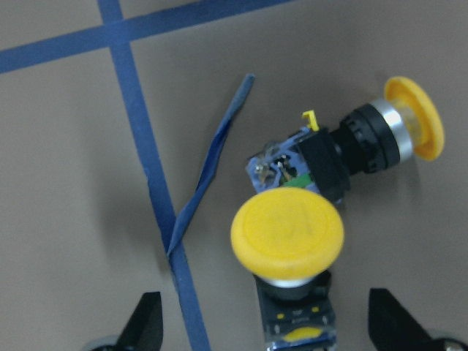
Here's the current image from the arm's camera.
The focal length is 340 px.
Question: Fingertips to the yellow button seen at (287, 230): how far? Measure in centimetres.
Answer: approx 6.2 cm

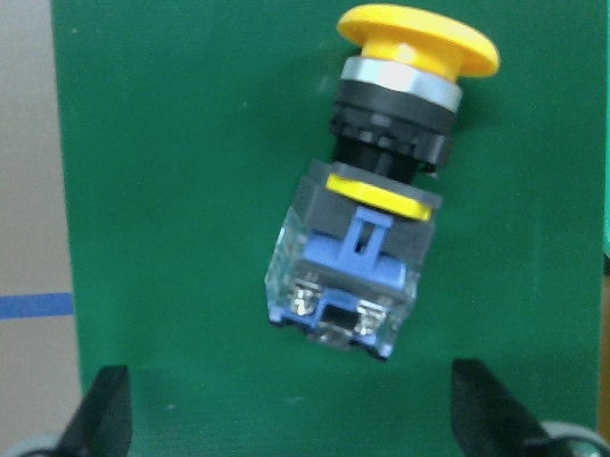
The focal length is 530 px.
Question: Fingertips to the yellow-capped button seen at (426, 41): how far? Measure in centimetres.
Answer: approx 10.4 cm

